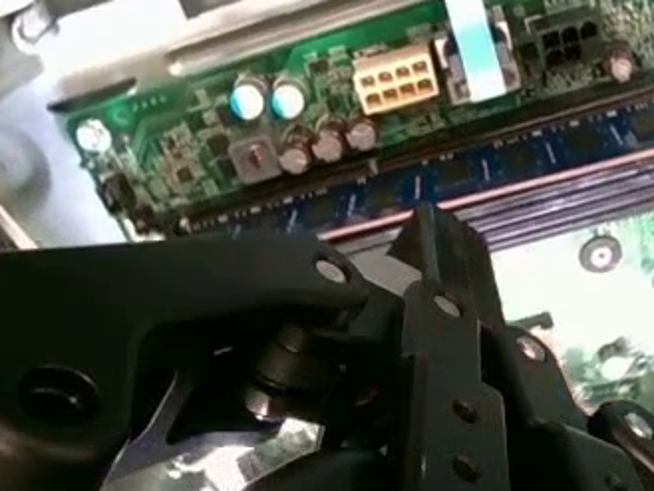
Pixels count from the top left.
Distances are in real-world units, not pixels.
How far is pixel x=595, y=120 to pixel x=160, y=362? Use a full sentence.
Pixel x=595, y=120 and pixel x=160, y=362 sit about 128 millimetres from each other.
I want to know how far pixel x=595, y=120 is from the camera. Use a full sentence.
Pixel x=595, y=120 is at a depth of 180 millimetres.
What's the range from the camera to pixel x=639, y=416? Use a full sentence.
Seen from the camera, pixel x=639, y=416 lies at a depth of 115 millimetres.
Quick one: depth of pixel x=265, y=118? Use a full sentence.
The distance from the camera to pixel x=265, y=118 is 201 millimetres.
